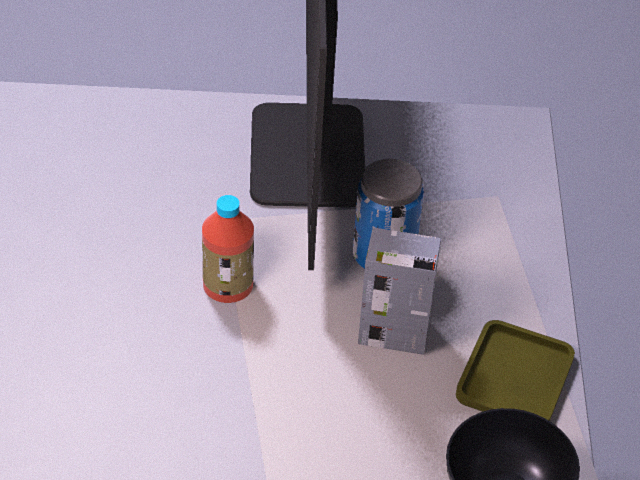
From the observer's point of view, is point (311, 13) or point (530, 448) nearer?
point (530, 448)

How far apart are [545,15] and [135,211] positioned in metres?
1.799

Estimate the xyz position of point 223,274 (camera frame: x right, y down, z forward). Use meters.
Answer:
(-0.128, 0.046, 2.046)

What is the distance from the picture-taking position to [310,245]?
2.002 m

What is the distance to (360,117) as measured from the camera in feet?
7.712

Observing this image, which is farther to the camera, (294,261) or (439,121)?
(439,121)

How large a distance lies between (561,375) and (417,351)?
0.191m

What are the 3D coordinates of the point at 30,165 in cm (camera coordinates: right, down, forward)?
(-42.6, -11.0, 226.0)

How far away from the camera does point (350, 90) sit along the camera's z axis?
350.1 centimetres

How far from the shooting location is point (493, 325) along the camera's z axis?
2066mm

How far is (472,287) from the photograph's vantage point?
6.975 feet

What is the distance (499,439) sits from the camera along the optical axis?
191.2cm

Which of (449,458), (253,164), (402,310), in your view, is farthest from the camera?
(253,164)

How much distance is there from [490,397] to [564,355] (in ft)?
0.421

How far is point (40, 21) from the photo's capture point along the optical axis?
3628mm

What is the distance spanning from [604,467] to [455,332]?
852 millimetres

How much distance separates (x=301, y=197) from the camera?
222.3cm
